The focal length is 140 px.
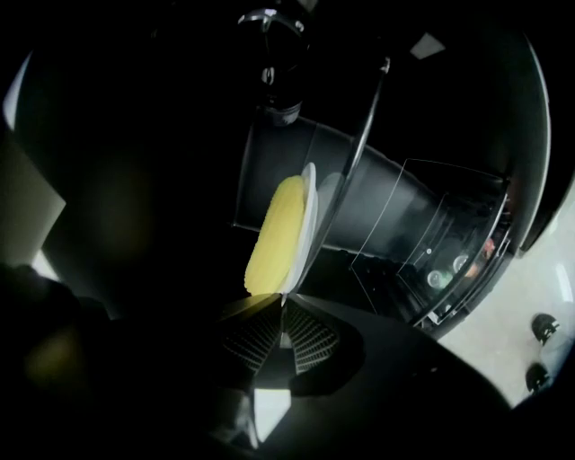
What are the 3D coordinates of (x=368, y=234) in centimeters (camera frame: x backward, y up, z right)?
(-38.0, -1.9, 24.6)

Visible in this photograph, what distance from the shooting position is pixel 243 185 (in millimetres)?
305

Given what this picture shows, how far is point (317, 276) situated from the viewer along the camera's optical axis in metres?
0.280

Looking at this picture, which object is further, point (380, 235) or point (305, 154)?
point (380, 235)

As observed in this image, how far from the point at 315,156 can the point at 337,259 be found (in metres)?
0.265

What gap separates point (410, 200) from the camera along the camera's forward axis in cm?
33.3

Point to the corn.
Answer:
(277,236)

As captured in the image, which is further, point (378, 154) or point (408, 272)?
point (408, 272)

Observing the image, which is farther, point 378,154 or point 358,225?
point 358,225

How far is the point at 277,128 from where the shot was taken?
0.840ft

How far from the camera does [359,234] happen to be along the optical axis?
1.239 feet

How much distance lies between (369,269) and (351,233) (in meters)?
0.118

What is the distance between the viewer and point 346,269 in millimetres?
323

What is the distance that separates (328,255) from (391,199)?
245 mm

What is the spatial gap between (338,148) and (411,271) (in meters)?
0.514

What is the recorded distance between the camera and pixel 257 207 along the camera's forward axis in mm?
330

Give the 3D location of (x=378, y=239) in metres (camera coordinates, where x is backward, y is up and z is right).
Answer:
(-0.387, -0.034, 0.289)

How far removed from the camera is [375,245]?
1.300 feet
